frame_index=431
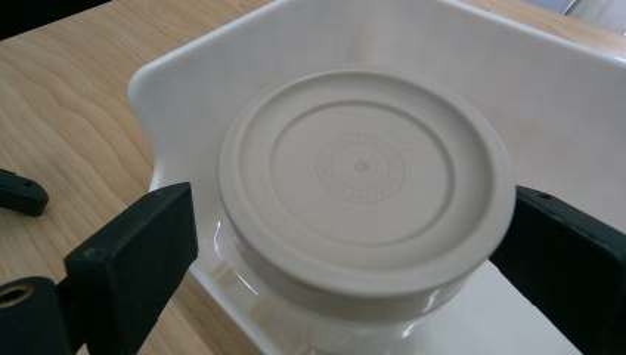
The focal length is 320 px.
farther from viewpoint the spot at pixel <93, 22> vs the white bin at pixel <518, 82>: the spot at pixel <93, 22>
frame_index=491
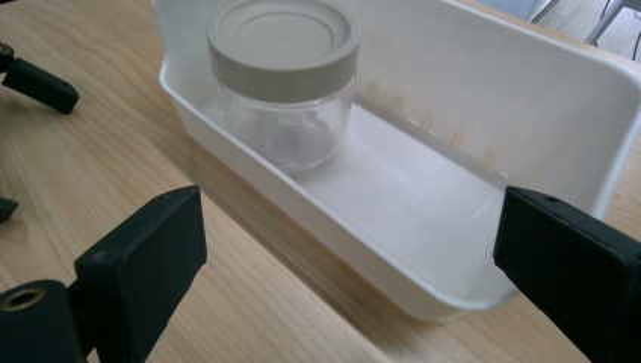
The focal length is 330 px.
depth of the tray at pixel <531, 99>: 19.1 cm
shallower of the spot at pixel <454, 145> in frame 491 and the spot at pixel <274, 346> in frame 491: the spot at pixel <274, 346> in frame 491
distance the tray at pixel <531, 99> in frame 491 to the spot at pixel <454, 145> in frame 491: 5.8 cm
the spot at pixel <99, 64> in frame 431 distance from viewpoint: 26.8 cm
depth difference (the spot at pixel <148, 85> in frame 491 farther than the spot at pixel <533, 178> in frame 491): 6.8 cm
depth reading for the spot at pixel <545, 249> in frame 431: 7.2 cm
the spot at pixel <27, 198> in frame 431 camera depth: 16.6 cm
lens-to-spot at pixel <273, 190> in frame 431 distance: 8.6 cm
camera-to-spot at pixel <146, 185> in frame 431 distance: 19.3 cm
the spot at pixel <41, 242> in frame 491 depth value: 18.6 cm
